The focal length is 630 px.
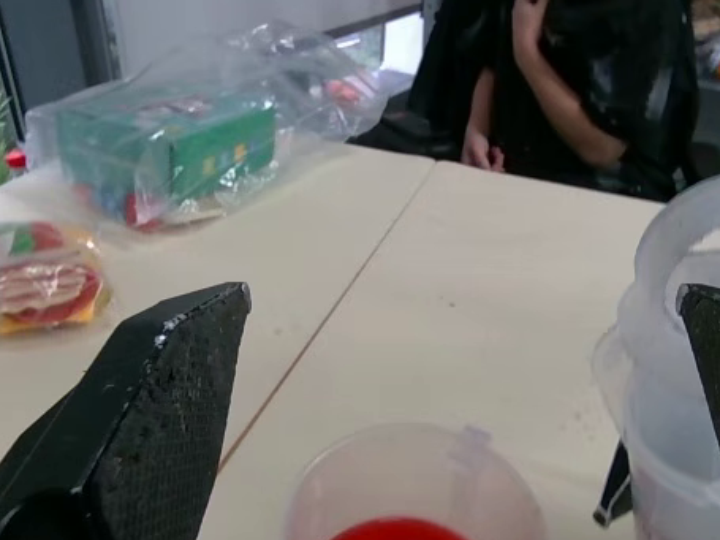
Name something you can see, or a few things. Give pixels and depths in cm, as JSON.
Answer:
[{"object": "person", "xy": [581, 21], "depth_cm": 100.9}]

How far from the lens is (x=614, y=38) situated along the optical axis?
99.0cm

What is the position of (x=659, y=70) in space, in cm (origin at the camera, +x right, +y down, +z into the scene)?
(49.0, -32.7, 98.8)

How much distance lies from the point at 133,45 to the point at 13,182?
17.36 inches

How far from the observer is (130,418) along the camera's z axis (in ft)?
0.216

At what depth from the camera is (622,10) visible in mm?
981

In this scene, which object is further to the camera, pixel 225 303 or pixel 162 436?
pixel 225 303

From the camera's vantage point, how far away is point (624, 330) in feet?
0.399

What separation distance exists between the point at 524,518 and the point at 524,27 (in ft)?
3.363

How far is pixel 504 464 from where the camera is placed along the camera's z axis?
0.243 meters

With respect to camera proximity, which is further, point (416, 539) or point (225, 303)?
point (416, 539)

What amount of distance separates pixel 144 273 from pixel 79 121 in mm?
150

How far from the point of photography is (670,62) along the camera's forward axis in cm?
99.7

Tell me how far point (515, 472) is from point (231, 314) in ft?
0.588

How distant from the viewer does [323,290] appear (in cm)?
51.1

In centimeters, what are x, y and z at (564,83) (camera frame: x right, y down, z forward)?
(35.3, -32.3, 105.8)

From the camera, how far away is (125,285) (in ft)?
1.648

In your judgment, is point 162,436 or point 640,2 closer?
point 162,436
